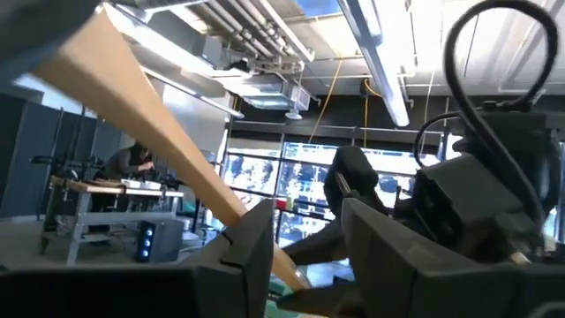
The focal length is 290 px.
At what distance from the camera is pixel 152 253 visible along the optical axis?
10.934ft

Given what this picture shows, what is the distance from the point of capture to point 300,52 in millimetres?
3747

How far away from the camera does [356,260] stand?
9.1 cm

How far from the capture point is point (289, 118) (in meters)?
5.207

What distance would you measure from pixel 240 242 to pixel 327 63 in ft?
14.289

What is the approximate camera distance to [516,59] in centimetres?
323.2

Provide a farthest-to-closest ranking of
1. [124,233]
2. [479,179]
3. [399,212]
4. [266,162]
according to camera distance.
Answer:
[266,162]
[124,233]
[399,212]
[479,179]

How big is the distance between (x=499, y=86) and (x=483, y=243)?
4.720 meters

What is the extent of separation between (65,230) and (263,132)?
327.0cm

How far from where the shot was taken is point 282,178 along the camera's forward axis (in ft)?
16.722

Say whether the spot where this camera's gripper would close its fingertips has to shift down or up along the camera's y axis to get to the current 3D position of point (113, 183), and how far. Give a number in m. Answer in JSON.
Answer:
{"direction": "down", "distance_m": 0.221}

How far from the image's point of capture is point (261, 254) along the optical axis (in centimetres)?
7.6

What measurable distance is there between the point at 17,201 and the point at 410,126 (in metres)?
5.537

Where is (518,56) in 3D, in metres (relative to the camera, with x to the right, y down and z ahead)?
(2.638, -1.191, 3.186)

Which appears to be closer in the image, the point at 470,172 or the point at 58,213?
the point at 470,172

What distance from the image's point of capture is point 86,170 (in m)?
3.306

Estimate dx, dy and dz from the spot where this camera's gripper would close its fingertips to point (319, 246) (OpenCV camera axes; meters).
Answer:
(0.013, 0.038, 0.085)

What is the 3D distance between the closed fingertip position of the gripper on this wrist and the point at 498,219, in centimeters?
10.9

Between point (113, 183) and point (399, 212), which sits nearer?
point (399, 212)

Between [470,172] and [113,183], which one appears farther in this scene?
[113,183]

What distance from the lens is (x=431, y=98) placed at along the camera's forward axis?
177.04 inches

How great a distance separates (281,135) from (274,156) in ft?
1.330

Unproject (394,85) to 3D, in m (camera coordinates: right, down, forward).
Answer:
(1.179, -0.823, 3.064)

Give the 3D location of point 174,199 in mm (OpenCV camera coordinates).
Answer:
(-1507, 511, 3899)

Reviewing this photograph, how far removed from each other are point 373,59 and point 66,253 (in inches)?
146.33

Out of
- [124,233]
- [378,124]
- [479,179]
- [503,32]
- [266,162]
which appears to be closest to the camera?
[479,179]

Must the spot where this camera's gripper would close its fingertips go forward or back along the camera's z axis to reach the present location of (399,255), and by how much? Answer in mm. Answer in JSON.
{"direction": "back", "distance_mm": 46}
